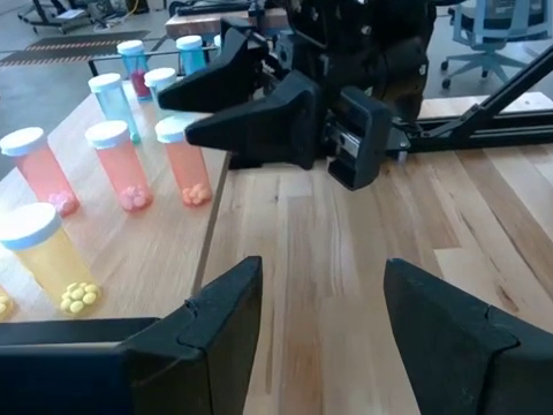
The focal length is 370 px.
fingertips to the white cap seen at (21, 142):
0.188 meters to the left / 0.015 meters up / 0.142 meters forward
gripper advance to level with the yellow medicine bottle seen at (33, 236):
0.057 meters
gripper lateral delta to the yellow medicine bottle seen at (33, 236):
0.129 meters to the left
